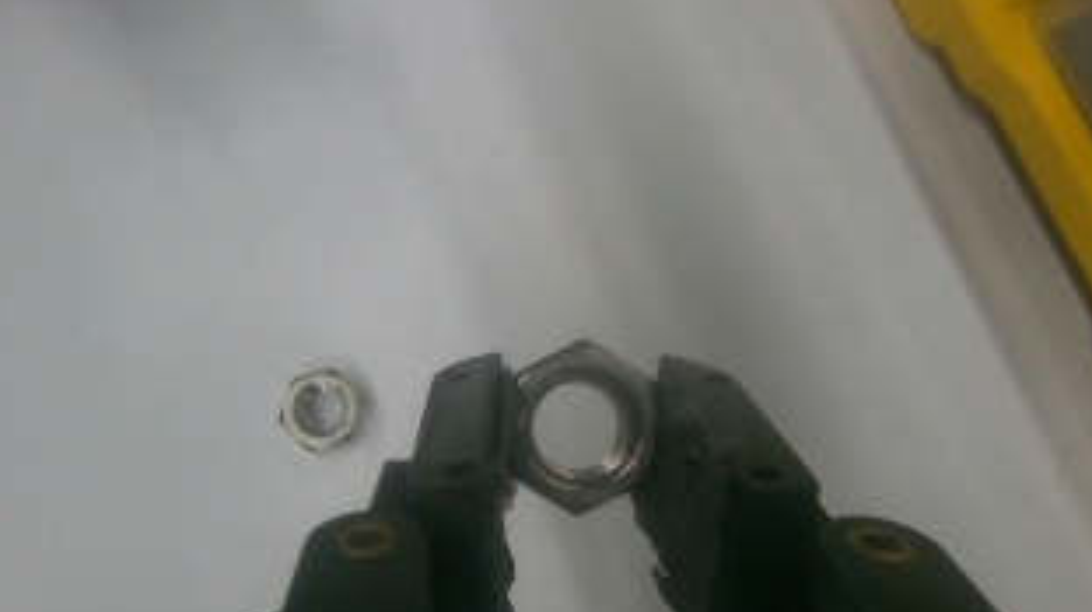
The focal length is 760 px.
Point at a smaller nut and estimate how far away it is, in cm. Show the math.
Position in the image: (320, 400)
Endpoints: (281, 410), (362, 410)
Apparent span = 362 - 281 = 81 px
Real span ≈ 2.3 cm
Depth = focal length * real span / apparent span = 760 * 2.3 / 81 = 21.6 cm
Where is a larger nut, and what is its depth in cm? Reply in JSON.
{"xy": [579, 480], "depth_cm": 9.3}
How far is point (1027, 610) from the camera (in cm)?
21.6
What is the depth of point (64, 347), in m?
0.218
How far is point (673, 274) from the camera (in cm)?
23.0
